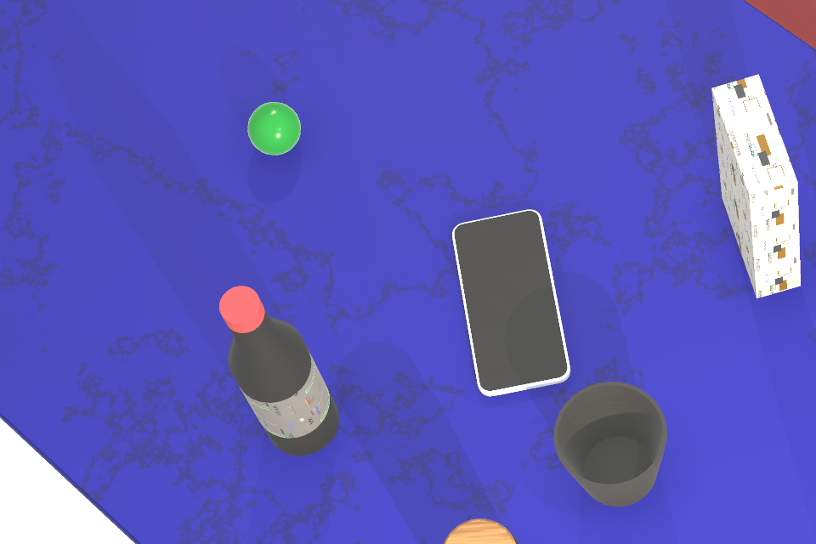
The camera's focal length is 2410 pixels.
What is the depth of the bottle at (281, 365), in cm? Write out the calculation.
Real size ≈ 5.8 cm
Edge pixels: (239, 387), (309, 352)
Size in pixels = √((309 - 239)² + (387 - 352)²) = 78 px
Distance from the camera = focal length × real size / size in pixels = 2410 × 5.8 / 78 = 179.2 cm
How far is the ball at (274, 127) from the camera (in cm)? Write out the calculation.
Real size ≈ 4.4 cm
Edge pixels: (255, 147), (293, 109)
Size in pixels = √((293 - 255)² + (147 - 109)²) = 54 px
Distance from the camera = focal length × real size / size in pixels = 2410 × 4.4 / 54 = 196.4 cm
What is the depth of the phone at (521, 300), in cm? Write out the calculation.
Real size ≈ 7.5 cm
Edge pixels: (465, 311), (556, 294)
Size in pixels = √((556 - 465)² + (311 - 294)²) = 93 px
Distance from the camera = focal length × real size / size in pixels = 2410 × 7.5 / 93 = 194.4 cm
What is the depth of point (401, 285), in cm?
198.5
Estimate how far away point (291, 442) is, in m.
1.908
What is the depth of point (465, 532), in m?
1.751
